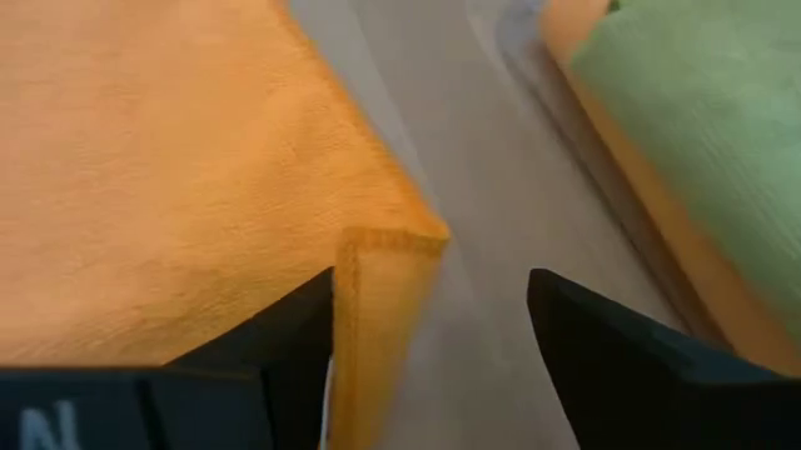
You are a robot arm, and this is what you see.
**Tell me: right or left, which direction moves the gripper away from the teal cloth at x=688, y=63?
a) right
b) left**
b

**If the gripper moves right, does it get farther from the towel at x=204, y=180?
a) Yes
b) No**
a

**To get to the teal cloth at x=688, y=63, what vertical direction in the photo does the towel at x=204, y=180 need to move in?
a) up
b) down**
a

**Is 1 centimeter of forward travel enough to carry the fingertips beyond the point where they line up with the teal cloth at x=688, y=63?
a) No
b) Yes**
a

